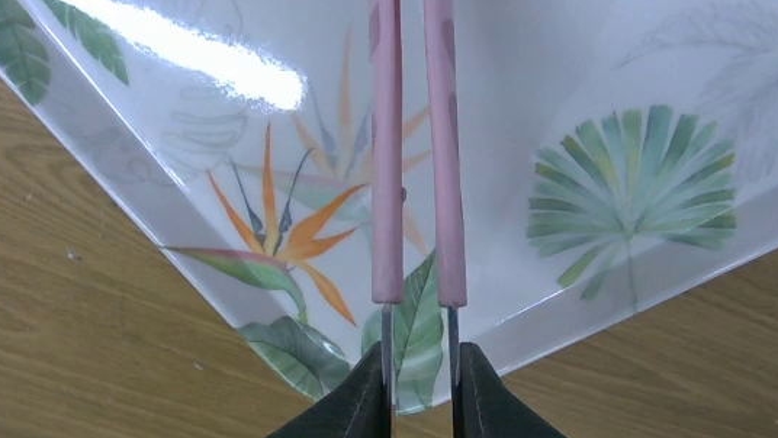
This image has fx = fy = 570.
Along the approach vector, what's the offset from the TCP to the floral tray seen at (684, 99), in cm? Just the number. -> 7.4
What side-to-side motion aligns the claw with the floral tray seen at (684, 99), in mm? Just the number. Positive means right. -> +79
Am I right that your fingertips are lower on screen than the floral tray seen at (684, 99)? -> yes
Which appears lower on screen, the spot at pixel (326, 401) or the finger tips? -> the spot at pixel (326, 401)
